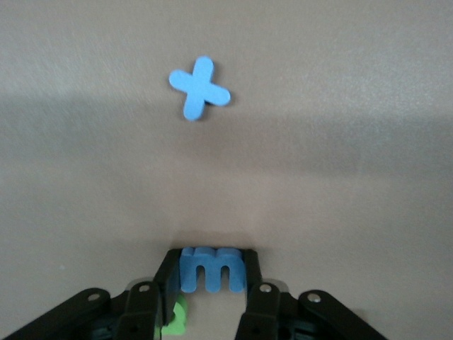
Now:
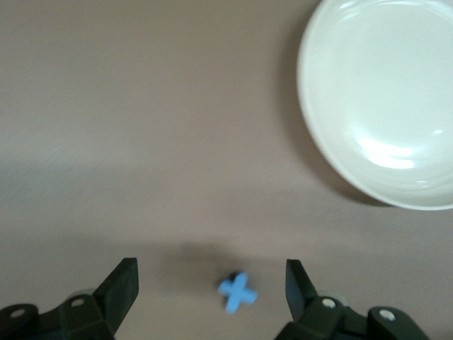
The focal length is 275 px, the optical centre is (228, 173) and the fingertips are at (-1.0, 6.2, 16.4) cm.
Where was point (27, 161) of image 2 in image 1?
out of view
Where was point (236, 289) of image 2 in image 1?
[198, 83]
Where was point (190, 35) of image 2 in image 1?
out of view
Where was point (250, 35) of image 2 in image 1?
out of view
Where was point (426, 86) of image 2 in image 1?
out of view
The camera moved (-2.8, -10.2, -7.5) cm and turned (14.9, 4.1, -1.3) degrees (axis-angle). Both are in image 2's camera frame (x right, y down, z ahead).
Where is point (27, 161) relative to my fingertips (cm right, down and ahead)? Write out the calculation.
Match in image 1: out of view, so can't triangulate
Estimated depth: about 21.1 cm
Right of the camera: about -15.6 cm
Down from the camera: about -0.9 cm
From the fingertips = (right, down, depth) - fingertips = (-15.6, -0.9, 21.1) - (-1.0, 6.2, 16.4) = (-14.6, -7.1, 4.7) cm
Would closing now pinch that exact spot? no
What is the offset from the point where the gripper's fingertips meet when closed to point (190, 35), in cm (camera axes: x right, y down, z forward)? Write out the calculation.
Match in image 1: out of view, so can't triangulate
Estimated depth: about 22.6 cm
Right of the camera = (x - centre x) * depth / focal length = (190 - 228) * 22.6 / 275 = -3.1 cm
Down from the camera = (y - centre y) * depth / focal length = (35 - 173) * 22.6 / 275 = -11.3 cm
From the fingertips = (right, down, depth) - fingertips = (-3.1, -11.3, 22.6) - (-1.0, 6.2, 16.4) = (-2.1, -17.5, 6.2) cm
Would closing now pinch that exact spot? no
